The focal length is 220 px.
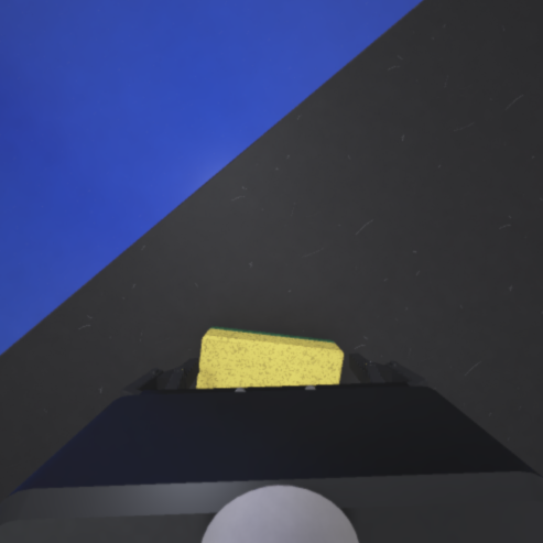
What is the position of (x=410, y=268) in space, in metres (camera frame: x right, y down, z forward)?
(0.125, -0.002, 0.201)

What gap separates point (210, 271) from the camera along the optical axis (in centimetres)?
19.4

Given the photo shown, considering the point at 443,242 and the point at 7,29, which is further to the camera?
the point at 7,29

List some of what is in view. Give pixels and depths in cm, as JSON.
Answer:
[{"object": "sponge", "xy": [265, 359], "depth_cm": 17.4}]

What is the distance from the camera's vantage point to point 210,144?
1.082 meters

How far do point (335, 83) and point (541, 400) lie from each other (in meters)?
0.353

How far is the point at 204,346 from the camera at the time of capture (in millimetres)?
172

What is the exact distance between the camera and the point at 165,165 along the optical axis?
1.079 meters

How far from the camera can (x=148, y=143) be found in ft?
3.513

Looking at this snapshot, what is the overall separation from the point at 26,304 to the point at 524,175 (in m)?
1.676

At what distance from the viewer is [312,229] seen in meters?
0.196

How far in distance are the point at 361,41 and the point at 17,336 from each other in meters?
2.175

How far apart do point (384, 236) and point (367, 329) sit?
0.086 metres

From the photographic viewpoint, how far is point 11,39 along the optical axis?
3.361 feet

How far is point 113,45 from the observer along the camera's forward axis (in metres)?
1.042

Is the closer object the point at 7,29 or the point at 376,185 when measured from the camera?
the point at 376,185

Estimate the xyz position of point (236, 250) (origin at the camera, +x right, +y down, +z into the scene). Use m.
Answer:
(-0.030, -0.017, 0.194)
